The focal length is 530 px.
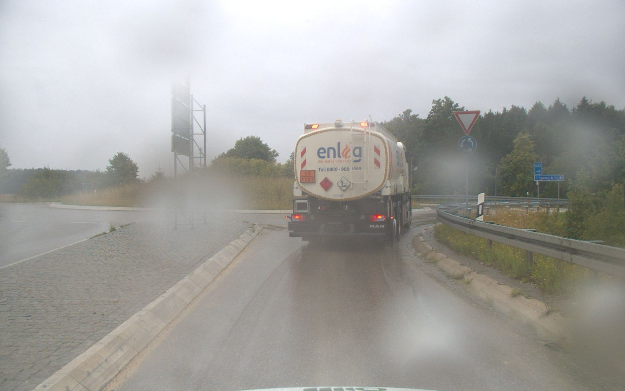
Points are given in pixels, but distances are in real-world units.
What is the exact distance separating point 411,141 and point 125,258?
22.3ft

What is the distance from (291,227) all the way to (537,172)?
33.2 meters

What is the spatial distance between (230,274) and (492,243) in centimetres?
537

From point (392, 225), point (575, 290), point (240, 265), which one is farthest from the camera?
point (392, 225)

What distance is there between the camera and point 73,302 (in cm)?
605

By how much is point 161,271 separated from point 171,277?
2.46 feet

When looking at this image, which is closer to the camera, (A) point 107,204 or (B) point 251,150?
(B) point 251,150

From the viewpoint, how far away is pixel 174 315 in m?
6.16

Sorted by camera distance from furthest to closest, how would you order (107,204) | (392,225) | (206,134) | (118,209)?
(107,204) → (118,209) → (206,134) → (392,225)

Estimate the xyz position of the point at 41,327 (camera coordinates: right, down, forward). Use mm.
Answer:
(-2629, 1230, 5008)

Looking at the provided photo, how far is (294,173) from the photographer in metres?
13.2

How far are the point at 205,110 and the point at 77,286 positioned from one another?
1142cm

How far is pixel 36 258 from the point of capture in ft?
32.9

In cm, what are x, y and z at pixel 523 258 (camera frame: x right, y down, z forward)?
(374, 115, 956)

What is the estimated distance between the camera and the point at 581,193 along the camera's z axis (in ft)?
53.2

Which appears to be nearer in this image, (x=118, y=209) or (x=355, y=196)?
(x=355, y=196)

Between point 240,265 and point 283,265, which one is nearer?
point 240,265

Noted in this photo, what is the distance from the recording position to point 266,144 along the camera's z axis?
42.3ft

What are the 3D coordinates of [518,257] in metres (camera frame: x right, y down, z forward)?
(3.39, 1.05, 8.87)

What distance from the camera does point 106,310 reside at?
5843 mm

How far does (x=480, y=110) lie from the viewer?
17.1m

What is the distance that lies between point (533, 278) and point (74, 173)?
209 feet

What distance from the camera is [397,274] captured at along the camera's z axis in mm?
12305
